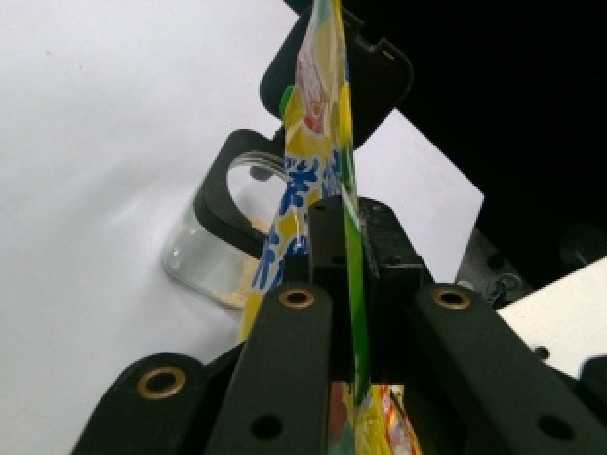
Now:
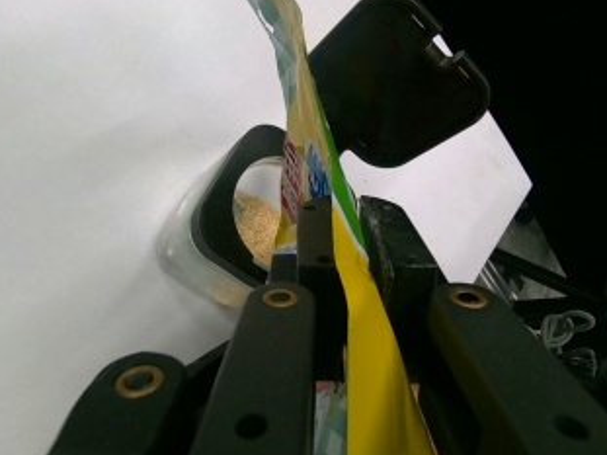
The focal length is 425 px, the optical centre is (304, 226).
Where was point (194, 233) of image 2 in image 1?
[201, 219]
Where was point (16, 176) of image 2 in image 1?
[32, 209]
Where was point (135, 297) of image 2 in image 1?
[147, 305]
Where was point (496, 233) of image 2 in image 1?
[463, 239]
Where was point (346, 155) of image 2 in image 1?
hidden
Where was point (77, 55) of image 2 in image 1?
[76, 115]
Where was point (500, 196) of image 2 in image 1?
[456, 206]
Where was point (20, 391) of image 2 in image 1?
[49, 395]
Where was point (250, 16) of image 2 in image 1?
[214, 81]
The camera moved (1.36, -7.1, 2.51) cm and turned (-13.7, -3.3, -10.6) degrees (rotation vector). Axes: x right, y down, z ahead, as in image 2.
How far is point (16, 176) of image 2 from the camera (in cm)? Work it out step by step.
Same point in image 1: (32, 209)
Lens distortion: small
Corrected for the turn = (32, 209) rotated by (13.7, 3.3, 10.6) degrees = (69, 58)
Shift in y = 58 − 176 = -118 px
Pixels from centre = 58 − 226 = -168 px
Depth = (focal length × move down − pixels from centre × move ahead) / shift = (425 × (-7.1) − (-168) × 2.51) / (-118) = (-3017.5 − (-421.68)) / (-118) = -2595.82 / (-118) = 22.0 cm
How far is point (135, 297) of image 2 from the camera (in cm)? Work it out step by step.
Same point in image 1: (147, 305)
Lens distortion: small
Corrected for the turn = (147, 305) rotated by (13.7, 3.3, 10.6) degrees = (173, 175)
Shift in y = 175 − 297 = -122 px
Pixels from centre = 175 − 226 = -51 px
Depth = (focal length × move down − pixels from centre × move ahead) / shift = (425 × (-7.1) − (-51) × 2.51) / (-122) = (-3017.5 − (-128.01)) / (-122) = -2889.49 / (-122) = 23.7 cm
